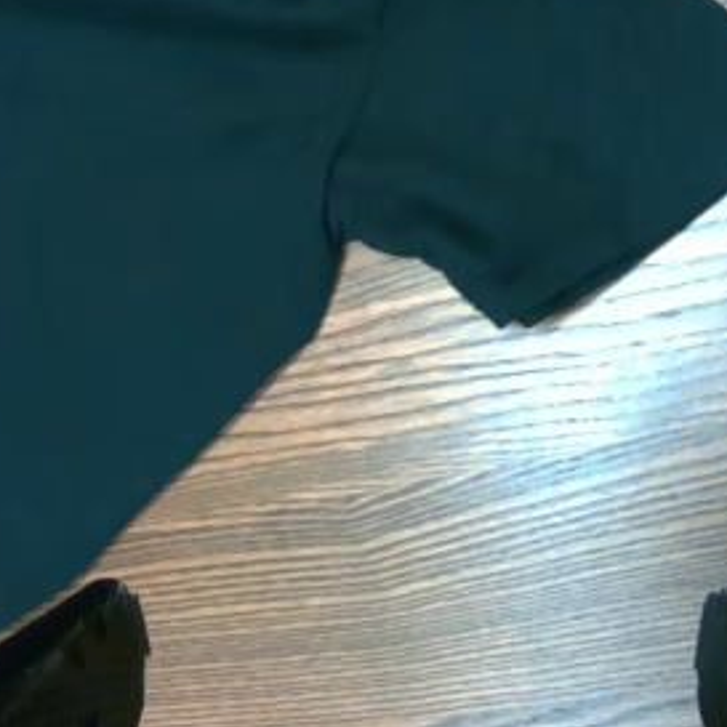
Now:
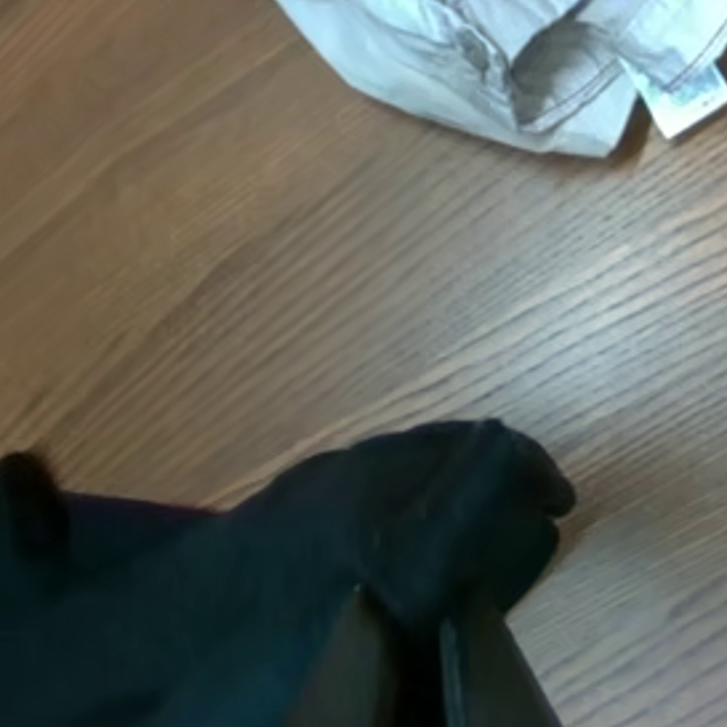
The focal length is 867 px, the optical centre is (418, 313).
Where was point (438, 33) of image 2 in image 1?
out of view
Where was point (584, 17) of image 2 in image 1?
out of view
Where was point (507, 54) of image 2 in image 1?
out of view
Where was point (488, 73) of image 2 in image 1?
out of view
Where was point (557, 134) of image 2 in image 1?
out of view
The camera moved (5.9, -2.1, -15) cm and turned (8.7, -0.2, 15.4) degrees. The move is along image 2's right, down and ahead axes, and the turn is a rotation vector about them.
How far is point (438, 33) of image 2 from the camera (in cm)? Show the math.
Match in image 1: out of view, so can't triangulate
Estimated depth ≈ 38.6 cm
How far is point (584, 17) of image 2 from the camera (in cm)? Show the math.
Match in image 1: out of view, so can't triangulate
Estimated depth ≈ 37.1 cm
